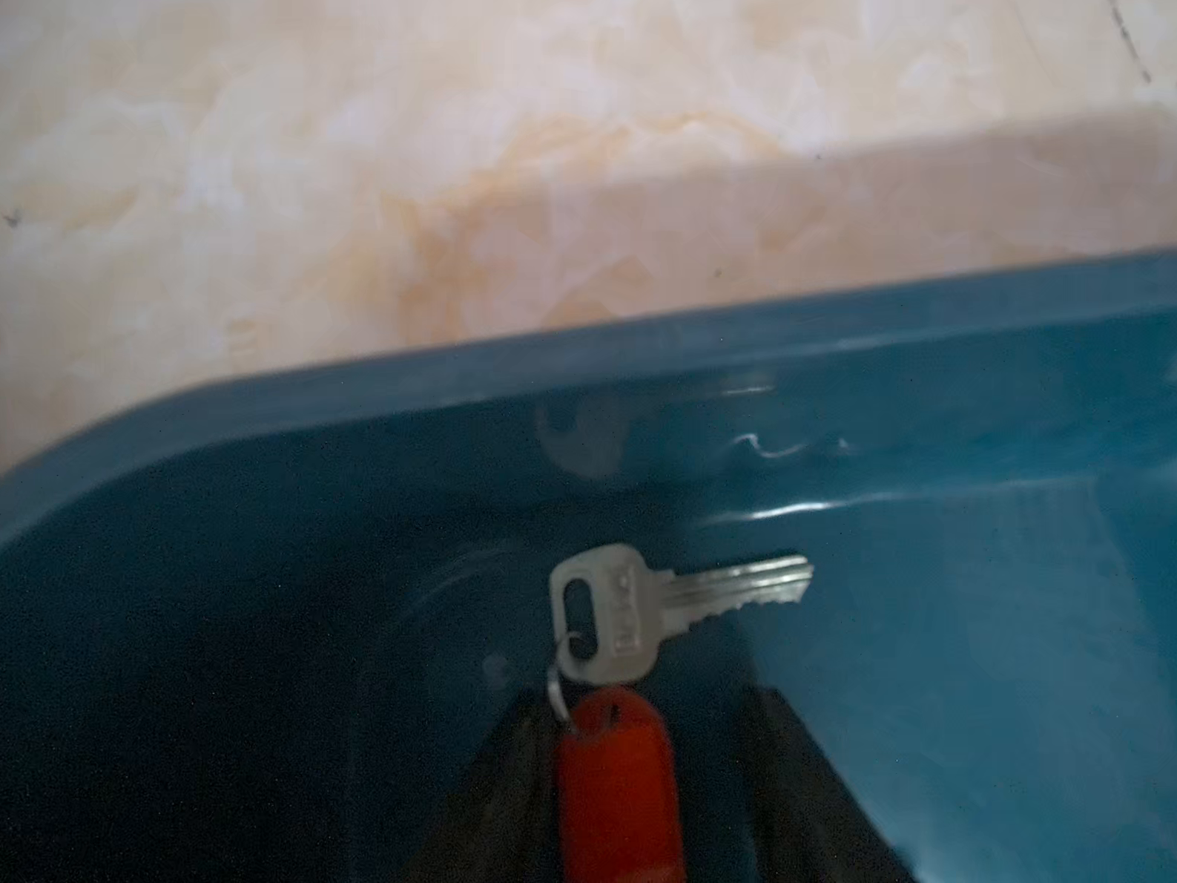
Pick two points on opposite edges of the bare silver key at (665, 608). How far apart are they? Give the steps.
Actual size ~ 5.0 cm
Edges: (553, 620), (802, 594)
Apparent size = sqrt((802 - 553)**2 + (620 - 594)**2) = 250 px
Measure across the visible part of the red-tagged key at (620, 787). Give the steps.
Actual size ~ 2.0 cm
Edges: (558, 794), (674, 781)
Apparent size = sqrt((674 - 558)**2 + (794 - 781)**2) = 117 px
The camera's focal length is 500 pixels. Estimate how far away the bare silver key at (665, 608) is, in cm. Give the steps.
Depth = focal length * actual size / apparent size = 500 * 5.0 / 250 = 10.0 cm
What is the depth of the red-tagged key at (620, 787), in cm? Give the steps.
Depth = focal length * actual size / apparent size = 500 * 2.0 / 117 = 8.5 cm
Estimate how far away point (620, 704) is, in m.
0.093
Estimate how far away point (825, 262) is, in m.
0.119
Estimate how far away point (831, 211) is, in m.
0.121
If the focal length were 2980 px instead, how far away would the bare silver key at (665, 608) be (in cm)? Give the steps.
Depth = focal length * actual size / apparent size = 2980 * 5.0 / 250 = 59.6 cm
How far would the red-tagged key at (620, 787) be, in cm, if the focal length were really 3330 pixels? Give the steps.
Depth = focal length * actual size / apparent size = 3330 * 2.0 / 117 = 56.9 cm
